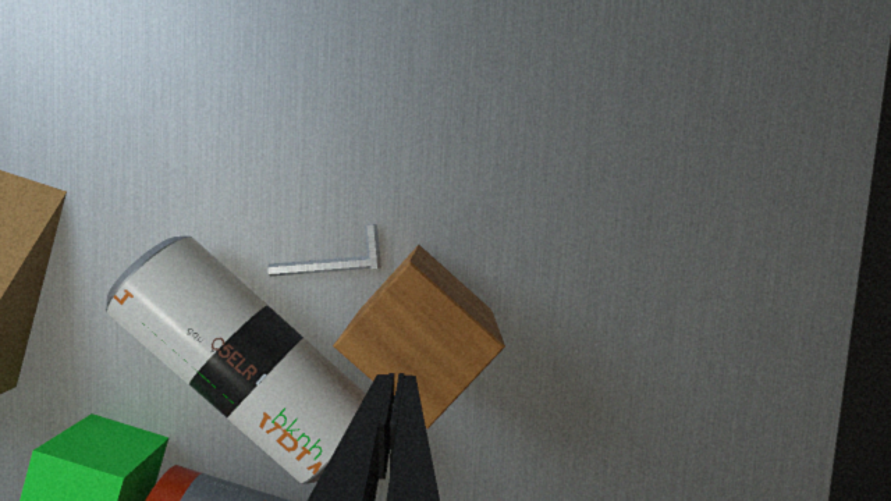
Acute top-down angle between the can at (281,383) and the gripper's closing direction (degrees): 41
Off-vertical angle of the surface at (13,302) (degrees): 0
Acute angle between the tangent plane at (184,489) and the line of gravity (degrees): 16
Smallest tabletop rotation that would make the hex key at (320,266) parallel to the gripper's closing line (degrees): 7
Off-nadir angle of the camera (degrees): 6
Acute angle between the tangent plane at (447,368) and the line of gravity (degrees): 90
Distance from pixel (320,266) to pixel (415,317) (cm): 9
